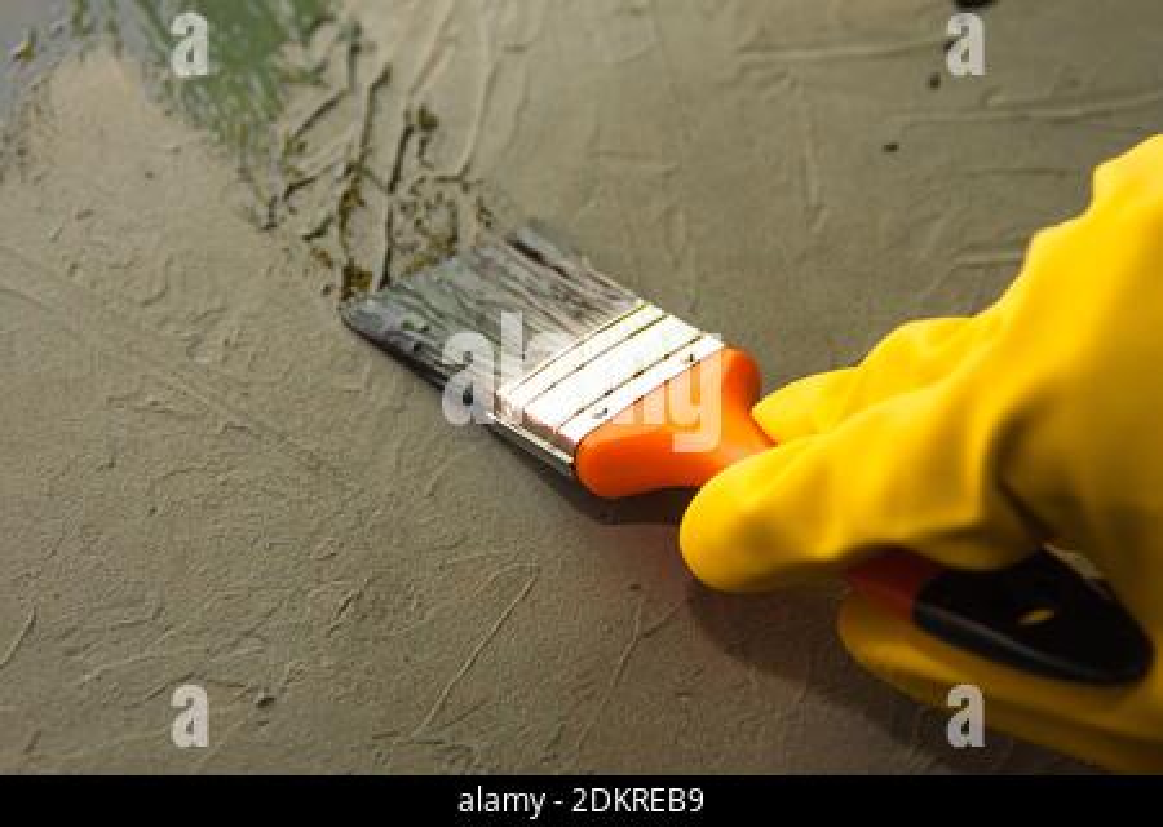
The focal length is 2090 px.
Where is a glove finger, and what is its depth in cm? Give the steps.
Pixel: (861, 497)
Endpoints: (681, 536), (998, 463)
Span in the image = √((998 - 681)² + (536 - 463)²) = 325 px
Actual span ≈ 6.9 cm
Depth = focal length · actual span / span in the image = 2090 · 6.9 / 325 = 44.4 cm
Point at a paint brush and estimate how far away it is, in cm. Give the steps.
Pixel: (691, 430)
Endpoints: (396, 282), (1141, 670)
Span in the image = √((1141 - 396)² + (670 - 282)²) = 840 px
Actual span ≈ 20.4 cm
Depth = focal length · actual span / span in the image = 2090 · 20.4 / 840 = 50.8 cm
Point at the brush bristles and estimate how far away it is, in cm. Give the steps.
Pixel: (492, 303)
Endpoints: (350, 324), (631, 293)
Span in the image = √((631 - 350)² + (324 - 293)²) = 283 px
Actual span ≈ 7.2 cm
Depth = focal length · actual span / span in the image = 2090 · 7.2 / 283 = 53.2 cm
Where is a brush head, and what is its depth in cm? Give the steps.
Pixel: (531, 339)
Endpoints: (347, 303), (717, 350)
Span in the image = √((717 - 347)² + (350 - 303)²) = 373 px
Actual span ≈ 9.3 cm
Depth = focal length · actual span / span in the image = 2090 · 9.3 / 373 = 52.1 cm
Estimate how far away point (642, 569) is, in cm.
51.0
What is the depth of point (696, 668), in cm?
49.8
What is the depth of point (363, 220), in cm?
55.3
